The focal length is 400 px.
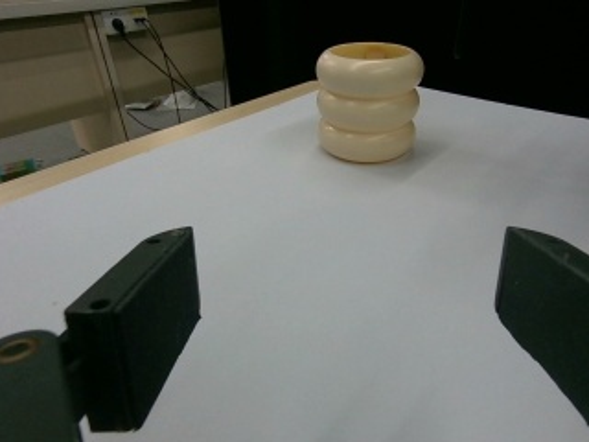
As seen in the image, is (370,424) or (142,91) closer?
(370,424)

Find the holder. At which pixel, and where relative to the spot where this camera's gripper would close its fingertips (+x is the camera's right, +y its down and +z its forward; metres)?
(369, 104), offset (0.053, -0.115, 0.253)

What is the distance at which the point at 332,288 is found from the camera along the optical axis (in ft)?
0.85

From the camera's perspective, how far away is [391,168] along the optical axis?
39.6cm

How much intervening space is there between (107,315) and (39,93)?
168.7 cm

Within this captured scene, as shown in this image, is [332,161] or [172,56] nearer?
[332,161]

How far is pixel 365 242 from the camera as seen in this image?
0.30m

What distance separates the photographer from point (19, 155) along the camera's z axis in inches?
76.11

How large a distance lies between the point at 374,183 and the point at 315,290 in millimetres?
154

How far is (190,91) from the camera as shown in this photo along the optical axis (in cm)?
173.7

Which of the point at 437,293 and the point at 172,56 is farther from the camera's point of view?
the point at 172,56

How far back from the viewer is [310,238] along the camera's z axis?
0.30 metres

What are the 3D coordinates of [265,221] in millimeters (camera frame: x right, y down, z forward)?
(-22, 1, 324)

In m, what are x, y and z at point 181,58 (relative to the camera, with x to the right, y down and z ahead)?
(-0.463, -0.670, 1.665)

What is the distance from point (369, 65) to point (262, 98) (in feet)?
1.08

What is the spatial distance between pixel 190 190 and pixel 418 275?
21.6cm

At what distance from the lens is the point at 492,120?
50.1cm

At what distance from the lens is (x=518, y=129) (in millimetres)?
472
